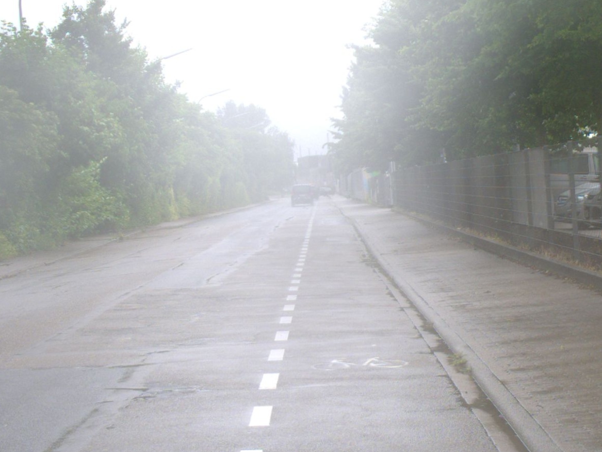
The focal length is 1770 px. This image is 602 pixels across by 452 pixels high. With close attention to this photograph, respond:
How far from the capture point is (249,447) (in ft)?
32.3

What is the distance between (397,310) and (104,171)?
42.7 metres

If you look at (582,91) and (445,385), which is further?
(582,91)

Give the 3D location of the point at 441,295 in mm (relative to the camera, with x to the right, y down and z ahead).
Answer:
(1726, 844, 21717)

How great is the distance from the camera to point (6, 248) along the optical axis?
45.7 m

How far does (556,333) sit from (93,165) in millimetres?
44291

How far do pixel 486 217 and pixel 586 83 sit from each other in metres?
14.3

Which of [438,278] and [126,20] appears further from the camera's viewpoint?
[126,20]

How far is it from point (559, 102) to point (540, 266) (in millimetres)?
4847

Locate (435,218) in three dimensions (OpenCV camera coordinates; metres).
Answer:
(4.08, -0.22, 53.38)

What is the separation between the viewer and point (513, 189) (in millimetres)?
33274

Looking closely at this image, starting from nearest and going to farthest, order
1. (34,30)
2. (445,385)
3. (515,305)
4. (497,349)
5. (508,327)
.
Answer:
(445,385)
(497,349)
(508,327)
(515,305)
(34,30)

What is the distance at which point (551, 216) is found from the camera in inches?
1083

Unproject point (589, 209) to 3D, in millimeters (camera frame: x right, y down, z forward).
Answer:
(3802, -216, 23193)

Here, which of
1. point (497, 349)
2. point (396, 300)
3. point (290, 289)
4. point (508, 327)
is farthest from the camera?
point (290, 289)

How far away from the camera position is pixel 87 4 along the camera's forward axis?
234ft

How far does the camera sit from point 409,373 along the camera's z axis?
13321 millimetres

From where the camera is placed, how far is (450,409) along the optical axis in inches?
440

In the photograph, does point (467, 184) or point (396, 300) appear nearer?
point (396, 300)

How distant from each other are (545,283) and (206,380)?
9131 millimetres

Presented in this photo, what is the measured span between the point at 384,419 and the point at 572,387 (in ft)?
4.76

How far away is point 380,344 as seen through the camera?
1577 cm

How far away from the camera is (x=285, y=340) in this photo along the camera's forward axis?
54.6 ft
